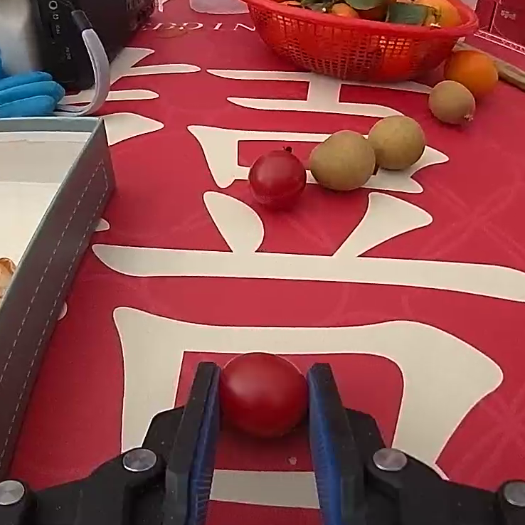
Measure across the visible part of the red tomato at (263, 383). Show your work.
True span: about 2.3 cm
Edge pixels: (263, 353), (263, 437)
Apparent span = 437 - 353 = 84 px
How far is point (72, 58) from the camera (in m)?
0.229
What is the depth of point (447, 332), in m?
0.143
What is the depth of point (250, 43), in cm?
29.5
